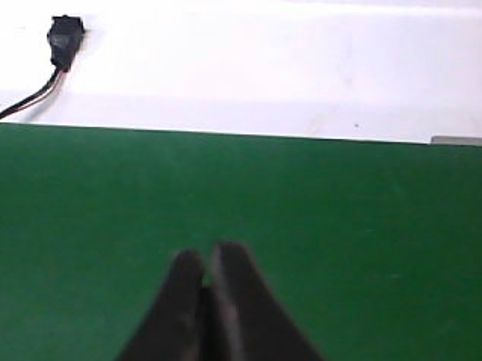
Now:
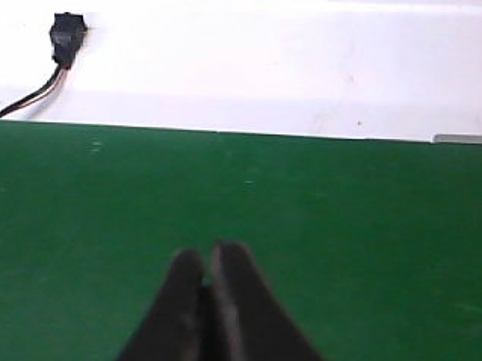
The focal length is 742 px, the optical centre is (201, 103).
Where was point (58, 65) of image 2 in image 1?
[56, 68]
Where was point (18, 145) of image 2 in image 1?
[16, 147]
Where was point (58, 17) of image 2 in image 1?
[56, 20]
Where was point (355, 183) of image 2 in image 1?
[353, 185]
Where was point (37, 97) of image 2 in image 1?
[35, 99]
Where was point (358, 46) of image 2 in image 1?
[356, 48]
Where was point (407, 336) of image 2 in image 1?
[404, 337]
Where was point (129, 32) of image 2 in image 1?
[127, 35]
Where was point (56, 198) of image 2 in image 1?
[54, 200]
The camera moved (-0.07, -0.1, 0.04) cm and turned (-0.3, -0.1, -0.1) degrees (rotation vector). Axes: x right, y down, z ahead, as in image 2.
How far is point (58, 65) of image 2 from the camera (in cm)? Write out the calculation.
In image 1: (56, 68)
Lens distortion: small
Corrected for the turn = (56, 68) rotated by (0.3, 0.1, 0.1) degrees = (57, 64)
Disparity in x = 57 − 58 = -1 px, too small to triangulate
Depth ≈ 49.7 cm
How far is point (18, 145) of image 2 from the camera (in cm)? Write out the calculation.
In image 1: (16, 147)
Lens distortion: small
Corrected for the turn = (16, 147) rotated by (0.3, 0.1, 0.1) degrees = (17, 143)
Disparity in y = 143 − 145 = -2 px, too small to triangulate
Depth ≈ 38.1 cm
